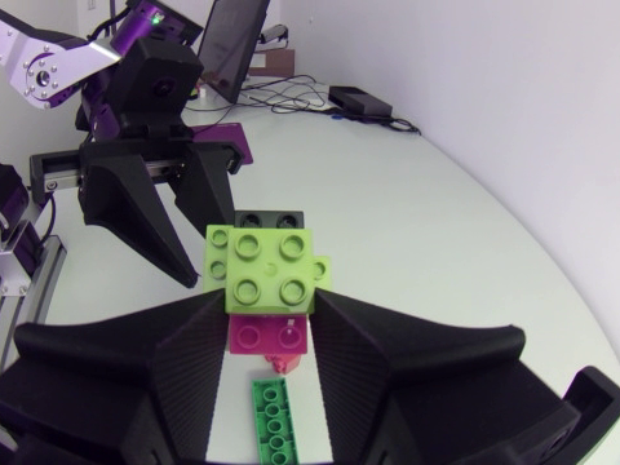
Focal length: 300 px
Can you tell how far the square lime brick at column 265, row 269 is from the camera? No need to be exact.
107 millimeters
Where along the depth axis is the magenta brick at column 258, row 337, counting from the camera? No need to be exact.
108 millimeters
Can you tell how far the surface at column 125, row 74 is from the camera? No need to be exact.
131 millimeters
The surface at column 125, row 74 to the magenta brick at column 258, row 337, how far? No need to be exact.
163 millimeters
